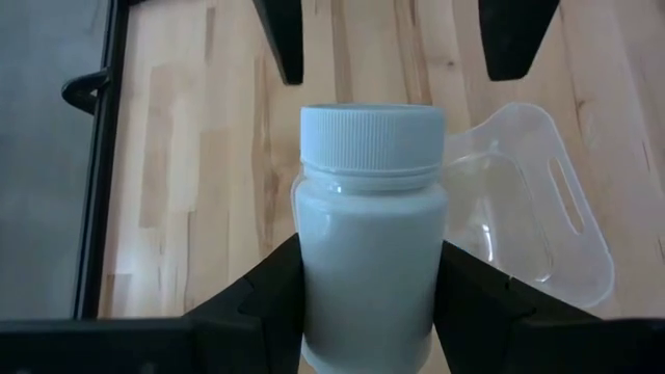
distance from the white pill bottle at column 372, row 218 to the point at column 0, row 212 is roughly 214.9 centimetres
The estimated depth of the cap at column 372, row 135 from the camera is 7.1 centimetres.
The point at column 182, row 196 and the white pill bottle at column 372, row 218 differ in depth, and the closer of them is the white pill bottle at column 372, row 218.
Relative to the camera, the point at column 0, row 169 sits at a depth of 161.1 centimetres.
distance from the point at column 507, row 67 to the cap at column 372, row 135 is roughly 4.9 centimetres
